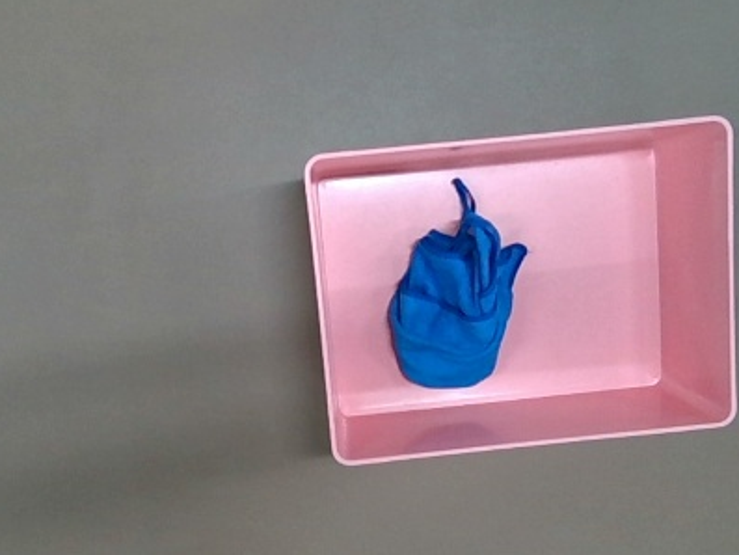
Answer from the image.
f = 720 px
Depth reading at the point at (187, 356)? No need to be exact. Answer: 636 mm
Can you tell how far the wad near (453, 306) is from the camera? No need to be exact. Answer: 629 mm
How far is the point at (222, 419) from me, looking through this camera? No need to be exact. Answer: 644 mm
